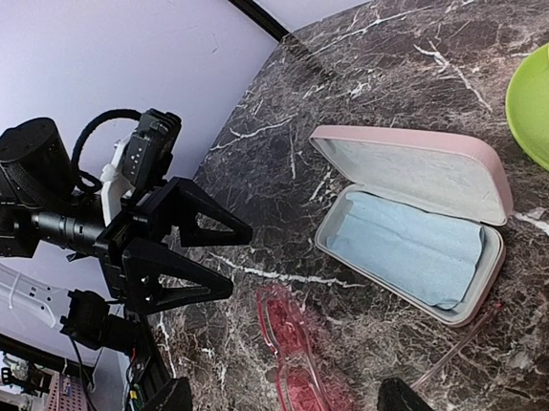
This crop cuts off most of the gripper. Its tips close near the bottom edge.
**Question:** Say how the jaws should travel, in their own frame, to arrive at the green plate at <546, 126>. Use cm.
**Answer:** right: 19.2, up: 7.9, forward: 13.3

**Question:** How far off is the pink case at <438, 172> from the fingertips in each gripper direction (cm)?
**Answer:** right: 10.2, up: 3.6, forward: 13.5

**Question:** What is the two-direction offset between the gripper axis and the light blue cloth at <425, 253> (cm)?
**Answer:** right: 10.2, down: 2.4

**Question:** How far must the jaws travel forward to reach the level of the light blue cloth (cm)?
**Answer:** 13.2

